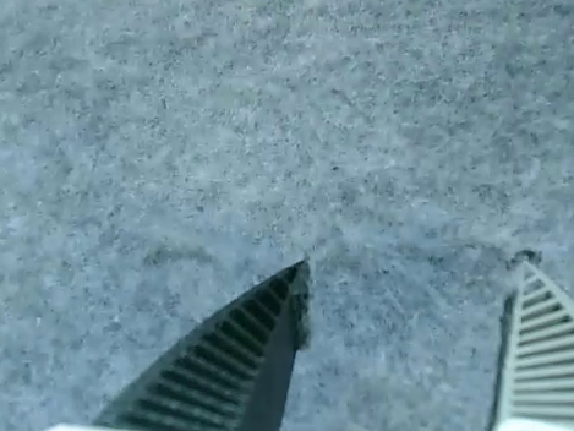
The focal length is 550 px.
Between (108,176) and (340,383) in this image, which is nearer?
(340,383)

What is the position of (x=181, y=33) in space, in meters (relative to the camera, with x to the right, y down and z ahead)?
(-0.033, -0.058, 0.176)

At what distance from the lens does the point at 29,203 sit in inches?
7.01

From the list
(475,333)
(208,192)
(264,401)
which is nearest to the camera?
(264,401)

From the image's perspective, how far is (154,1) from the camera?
18.1cm

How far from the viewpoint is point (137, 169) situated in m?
0.17

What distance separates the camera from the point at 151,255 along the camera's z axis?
6.45 inches

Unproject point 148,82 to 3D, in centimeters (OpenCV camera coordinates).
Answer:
(-4.3, -4.2, 17.6)

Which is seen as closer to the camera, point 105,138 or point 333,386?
point 333,386

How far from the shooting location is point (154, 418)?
0.284ft

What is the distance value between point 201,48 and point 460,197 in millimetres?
92

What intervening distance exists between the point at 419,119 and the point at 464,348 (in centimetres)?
6.2

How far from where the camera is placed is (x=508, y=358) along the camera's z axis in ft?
0.31

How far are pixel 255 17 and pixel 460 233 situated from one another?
90 millimetres

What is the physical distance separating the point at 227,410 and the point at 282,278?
1.58 inches

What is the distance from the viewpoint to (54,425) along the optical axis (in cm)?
16.1

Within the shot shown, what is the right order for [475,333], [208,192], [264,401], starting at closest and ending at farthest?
[264,401] < [475,333] < [208,192]

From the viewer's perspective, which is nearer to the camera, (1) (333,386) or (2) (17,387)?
(1) (333,386)

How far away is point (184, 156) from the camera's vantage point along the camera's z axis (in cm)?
16.7

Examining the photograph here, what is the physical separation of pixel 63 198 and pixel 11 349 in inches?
1.82

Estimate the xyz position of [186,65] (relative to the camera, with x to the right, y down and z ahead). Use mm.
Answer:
(-31, -47, 173)

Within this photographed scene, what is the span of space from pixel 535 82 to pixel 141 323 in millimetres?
127

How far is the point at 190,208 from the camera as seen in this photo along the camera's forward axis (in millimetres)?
164
